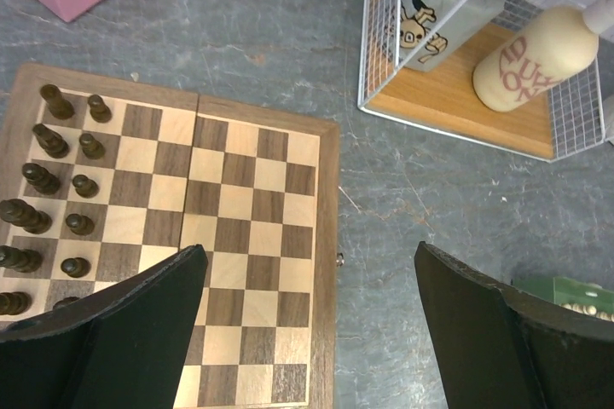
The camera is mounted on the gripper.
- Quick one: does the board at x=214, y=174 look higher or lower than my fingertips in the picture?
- Higher.
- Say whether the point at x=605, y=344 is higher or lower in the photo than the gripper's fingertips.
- Lower.
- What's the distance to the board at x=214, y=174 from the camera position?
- Approximately 33.3 cm.
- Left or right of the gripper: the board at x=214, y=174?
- Left.
